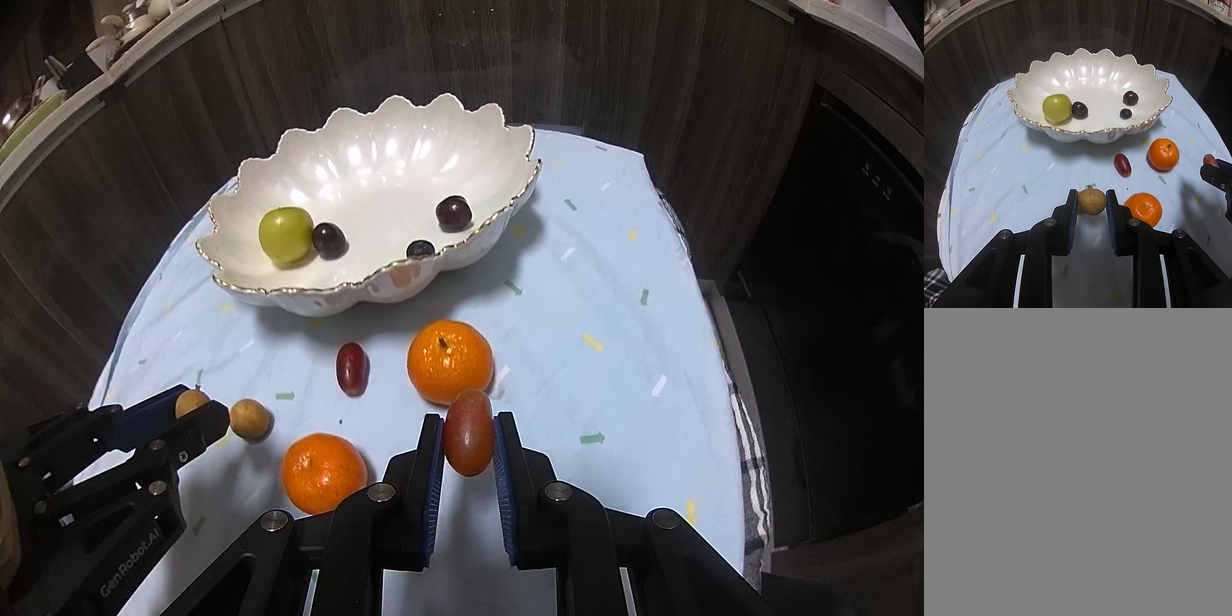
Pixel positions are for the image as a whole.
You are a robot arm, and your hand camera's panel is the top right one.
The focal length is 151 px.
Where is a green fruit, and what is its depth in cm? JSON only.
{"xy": [1056, 107], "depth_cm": 21.6}
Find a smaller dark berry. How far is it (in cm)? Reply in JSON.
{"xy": [1126, 113], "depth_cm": 24.4}
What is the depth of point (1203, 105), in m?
0.609
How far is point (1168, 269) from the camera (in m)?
0.050
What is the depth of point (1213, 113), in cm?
54.9
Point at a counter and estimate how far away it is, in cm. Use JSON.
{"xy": [1000, 175], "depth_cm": 19.6}
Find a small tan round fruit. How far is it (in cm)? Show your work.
Pixel: (1092, 201)
Edges: (1091, 215), (1092, 187)
Size in the image = sqrt((1092 - 1091)^2 + (215 - 187)^2) = 28 px
Physical size ≈ 2.1 cm
Depth = focal length * physical size / size in the image = 151 * 2.1 / 28 = 11.3 cm
